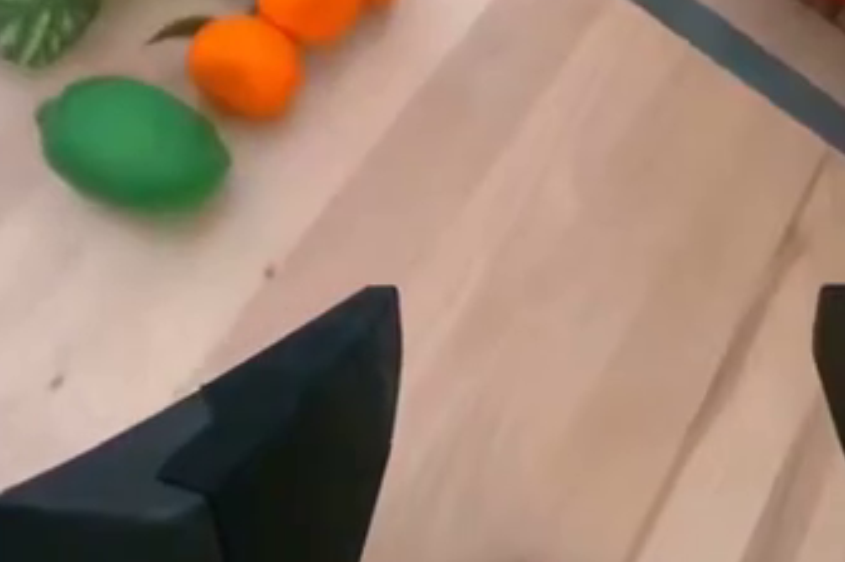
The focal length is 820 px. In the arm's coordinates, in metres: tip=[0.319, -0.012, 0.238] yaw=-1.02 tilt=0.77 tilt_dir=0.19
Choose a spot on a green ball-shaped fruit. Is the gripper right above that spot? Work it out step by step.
Green ball-shaped fruit: at (137, 154)
Where the gripper would land: (362, 432)
Error right in the picture ≈ -0.091 m
Error up in the picture ≈ 0.090 m
Picture right, in the arm's axes = (cos(yaw), sin(yaw)) = (cos(-1.02), sin(-1.02)) = (0.523, -0.852)
Picture up, in the arm's axes = (-sin(yaw), cos(yaw)) = (0.852, 0.523)
Move = error right * picture right + error up * picture up = -0.091 * (0.523, -0.852) + 0.090 * (0.852, 0.523) = (0.029, 0.125) m
Target = tip + move = (0.319, -0.012) + (0.029, 0.125) = (0.348, 0.113) m
Distance to move = sqrt(0.029^2 + 0.125^2) = 0.128 m
Lined up (within 0.02 m)? 0.128 >= 0.02, so no
